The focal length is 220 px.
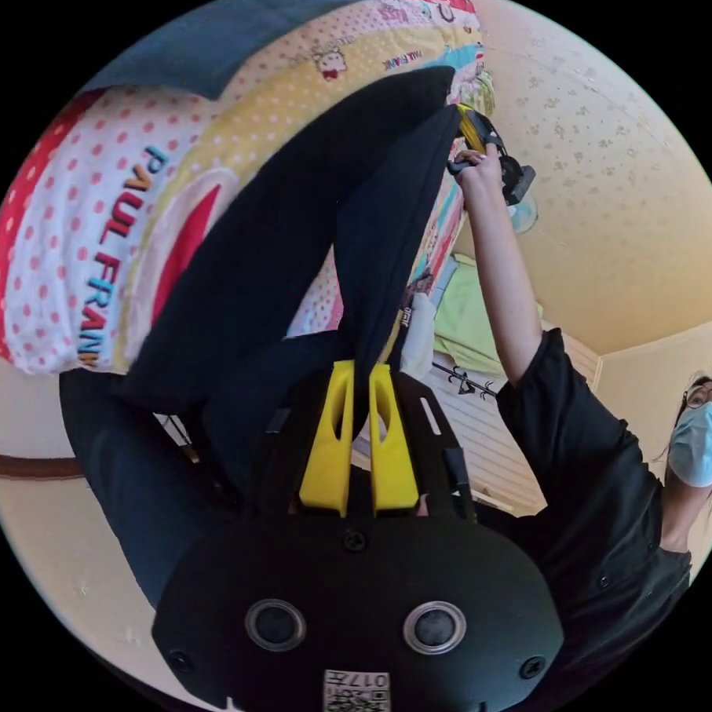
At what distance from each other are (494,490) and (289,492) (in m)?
2.55

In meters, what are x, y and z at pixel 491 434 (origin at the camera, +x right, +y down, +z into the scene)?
(1.285, 0.737, 1.769)

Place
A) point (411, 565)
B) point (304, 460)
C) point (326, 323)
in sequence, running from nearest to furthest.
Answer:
point (411, 565) → point (304, 460) → point (326, 323)

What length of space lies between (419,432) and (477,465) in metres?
2.32

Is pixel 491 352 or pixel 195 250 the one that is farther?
pixel 491 352

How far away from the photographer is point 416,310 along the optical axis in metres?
0.70

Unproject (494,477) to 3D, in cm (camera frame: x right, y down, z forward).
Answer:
(138.5, 121.1, 172.9)

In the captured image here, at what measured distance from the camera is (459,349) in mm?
1761

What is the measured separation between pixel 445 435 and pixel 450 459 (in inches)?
0.44

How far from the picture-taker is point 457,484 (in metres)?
0.06

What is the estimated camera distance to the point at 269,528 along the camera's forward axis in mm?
45

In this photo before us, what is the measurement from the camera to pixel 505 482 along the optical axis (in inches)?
66.32

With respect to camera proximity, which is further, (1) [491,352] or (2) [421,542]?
(1) [491,352]

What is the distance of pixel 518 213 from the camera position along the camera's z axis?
833 mm

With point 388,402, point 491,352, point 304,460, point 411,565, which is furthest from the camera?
point 491,352

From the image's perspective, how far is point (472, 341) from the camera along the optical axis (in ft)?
5.52

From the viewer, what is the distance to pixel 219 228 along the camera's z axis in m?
0.13

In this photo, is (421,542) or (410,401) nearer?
(421,542)

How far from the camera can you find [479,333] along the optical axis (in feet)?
5.48

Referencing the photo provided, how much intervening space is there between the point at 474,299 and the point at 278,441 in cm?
199.4

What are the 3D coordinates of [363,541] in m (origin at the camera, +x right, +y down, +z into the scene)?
(0.001, 0.047, 0.044)

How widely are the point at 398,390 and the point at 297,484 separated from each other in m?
0.06
